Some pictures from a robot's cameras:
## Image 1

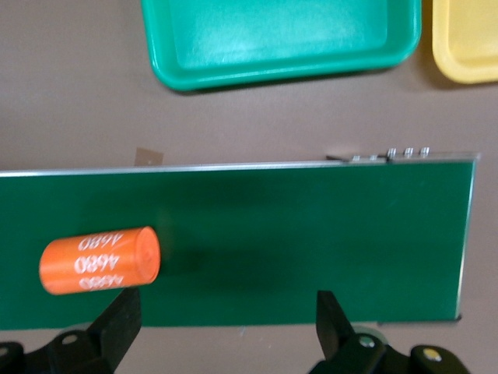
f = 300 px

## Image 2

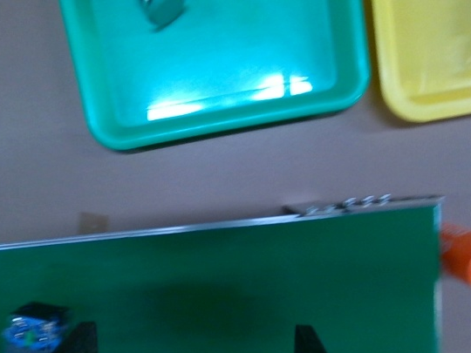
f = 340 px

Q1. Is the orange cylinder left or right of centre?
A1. right

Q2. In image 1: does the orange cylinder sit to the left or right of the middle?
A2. left

